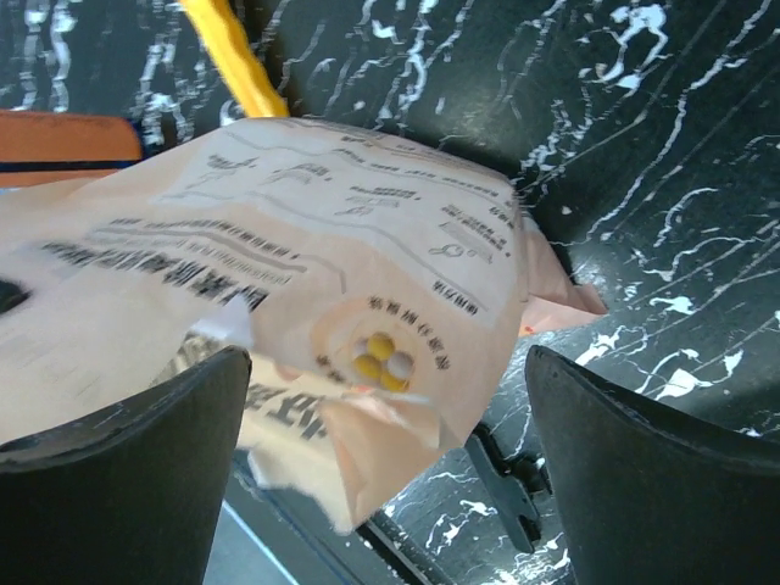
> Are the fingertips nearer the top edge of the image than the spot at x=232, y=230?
No.
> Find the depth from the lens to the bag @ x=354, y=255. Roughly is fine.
About 171 millimeters.
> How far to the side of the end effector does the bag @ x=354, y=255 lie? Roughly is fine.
About 13 millimeters left.
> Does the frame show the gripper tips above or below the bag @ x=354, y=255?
The gripper tips appear below the bag @ x=354, y=255 in the frame.
